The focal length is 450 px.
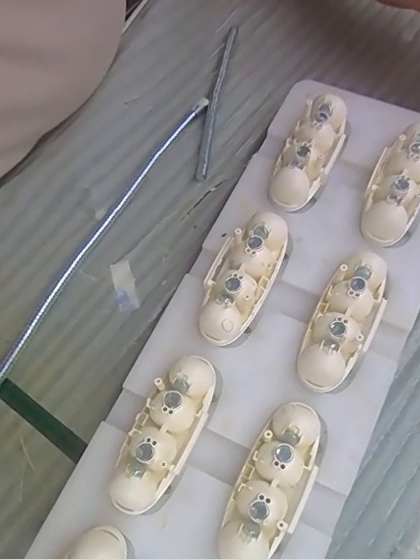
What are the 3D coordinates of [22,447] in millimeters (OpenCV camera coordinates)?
(-84, 76, 193)

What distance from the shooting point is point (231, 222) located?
213 mm

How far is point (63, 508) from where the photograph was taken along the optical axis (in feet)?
0.532

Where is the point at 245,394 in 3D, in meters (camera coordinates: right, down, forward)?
(0.015, 0.048, 0.179)

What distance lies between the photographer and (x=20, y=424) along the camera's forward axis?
0.199m

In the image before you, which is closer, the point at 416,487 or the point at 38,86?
the point at 416,487

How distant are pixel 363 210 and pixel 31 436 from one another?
0.183 metres

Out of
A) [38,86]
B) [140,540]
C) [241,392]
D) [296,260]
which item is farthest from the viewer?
[38,86]

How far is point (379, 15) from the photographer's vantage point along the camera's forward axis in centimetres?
30.2

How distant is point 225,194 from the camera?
24.8 cm

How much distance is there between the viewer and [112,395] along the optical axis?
20.4cm

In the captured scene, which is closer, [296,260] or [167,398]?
[167,398]

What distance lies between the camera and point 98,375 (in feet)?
0.688

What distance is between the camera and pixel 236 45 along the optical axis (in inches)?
11.63

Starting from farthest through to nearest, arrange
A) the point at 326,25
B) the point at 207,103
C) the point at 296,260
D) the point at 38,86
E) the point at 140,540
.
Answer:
the point at 326,25 > the point at 207,103 > the point at 38,86 > the point at 296,260 > the point at 140,540

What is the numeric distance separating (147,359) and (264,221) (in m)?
0.078

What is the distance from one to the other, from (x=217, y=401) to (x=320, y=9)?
0.867ft

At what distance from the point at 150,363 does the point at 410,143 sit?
15.2cm

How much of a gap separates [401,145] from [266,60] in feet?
0.379

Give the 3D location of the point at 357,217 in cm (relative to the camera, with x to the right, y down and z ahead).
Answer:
(6.9, -2.7, 21.1)

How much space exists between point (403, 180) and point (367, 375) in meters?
0.087

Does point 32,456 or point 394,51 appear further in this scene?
point 394,51

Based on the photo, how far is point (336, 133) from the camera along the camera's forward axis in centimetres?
22.4
